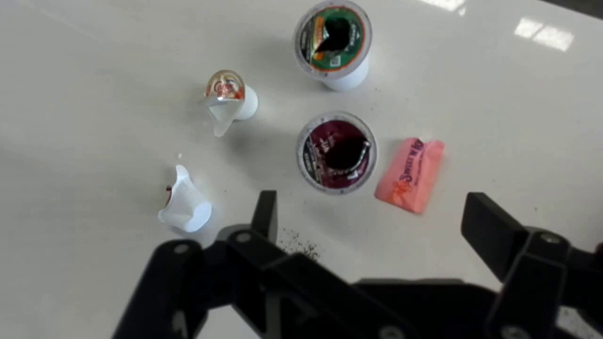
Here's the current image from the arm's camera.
The true width of the purple lid at (324, 137) is 4.8 cm.
Measured along its longest side, the pink packet at (409, 176) is about 4.6 cm.
The width across the pink packet at (409, 176) works out to 3.2 cm.
The green lid at (354, 56) appears at a camera distance of 20.3 cm.
